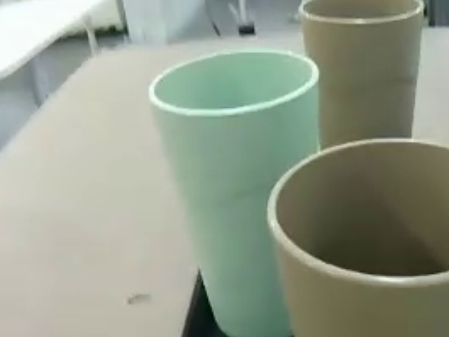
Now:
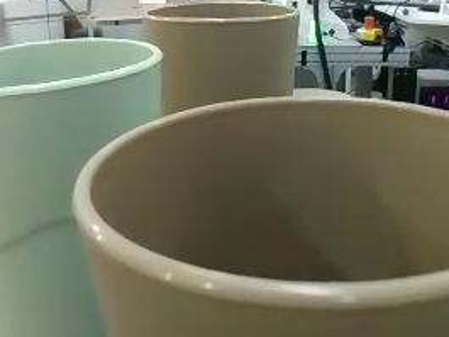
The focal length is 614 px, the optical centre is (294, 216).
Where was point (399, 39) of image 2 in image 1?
out of view
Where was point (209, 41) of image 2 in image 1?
[348, 39]
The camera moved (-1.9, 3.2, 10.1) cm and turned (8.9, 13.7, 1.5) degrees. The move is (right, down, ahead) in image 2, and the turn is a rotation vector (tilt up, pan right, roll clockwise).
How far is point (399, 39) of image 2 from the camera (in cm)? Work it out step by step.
Match in image 1: out of view, so can't triangulate
Depth by eye ~ 216.4 cm
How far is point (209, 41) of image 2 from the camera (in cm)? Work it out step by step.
Match in image 1: (348, 39)
Lens distortion: too large to triangulate
Depth by eye ~ 28.6 cm
